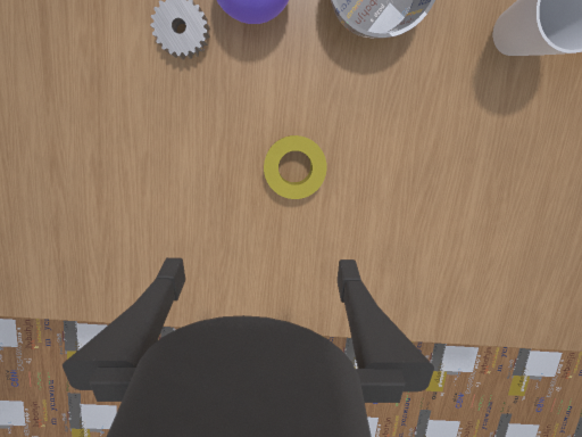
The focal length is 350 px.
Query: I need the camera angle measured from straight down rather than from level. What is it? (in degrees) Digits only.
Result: 14
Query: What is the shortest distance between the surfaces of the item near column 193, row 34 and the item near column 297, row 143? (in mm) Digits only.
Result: 102
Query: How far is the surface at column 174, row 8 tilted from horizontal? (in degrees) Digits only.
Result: 0
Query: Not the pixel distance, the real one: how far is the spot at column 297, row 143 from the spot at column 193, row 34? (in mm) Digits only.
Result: 126
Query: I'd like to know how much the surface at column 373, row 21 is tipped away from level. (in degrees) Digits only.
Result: 0
